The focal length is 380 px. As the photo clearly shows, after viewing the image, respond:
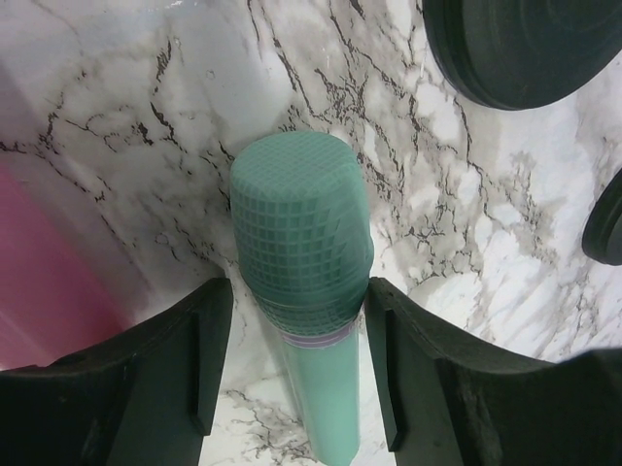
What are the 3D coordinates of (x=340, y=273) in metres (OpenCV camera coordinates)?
(0.008, 0.011, 0.114)

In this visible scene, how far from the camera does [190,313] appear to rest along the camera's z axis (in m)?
0.103

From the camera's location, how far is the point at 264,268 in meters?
0.111

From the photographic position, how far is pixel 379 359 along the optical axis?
0.120 m

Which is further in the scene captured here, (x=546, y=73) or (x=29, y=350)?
(x=546, y=73)

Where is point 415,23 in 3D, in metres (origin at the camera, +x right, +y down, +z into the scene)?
(0.034, -0.071, 0.128)

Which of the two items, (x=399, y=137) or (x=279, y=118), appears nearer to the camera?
(x=279, y=118)

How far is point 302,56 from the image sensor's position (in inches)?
4.64

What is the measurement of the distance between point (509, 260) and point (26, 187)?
24.8cm

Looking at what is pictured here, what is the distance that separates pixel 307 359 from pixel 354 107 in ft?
0.313

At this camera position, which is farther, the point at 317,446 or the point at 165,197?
the point at 317,446

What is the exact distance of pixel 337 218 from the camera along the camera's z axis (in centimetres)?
10.3

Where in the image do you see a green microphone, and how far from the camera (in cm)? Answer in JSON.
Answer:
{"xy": [303, 292], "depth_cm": 11.3}

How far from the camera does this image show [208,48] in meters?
0.106

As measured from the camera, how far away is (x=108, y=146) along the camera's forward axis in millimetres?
108

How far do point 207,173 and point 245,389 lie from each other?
0.407 ft

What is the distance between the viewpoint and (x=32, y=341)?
0.317 feet

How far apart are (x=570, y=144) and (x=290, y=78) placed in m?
0.167
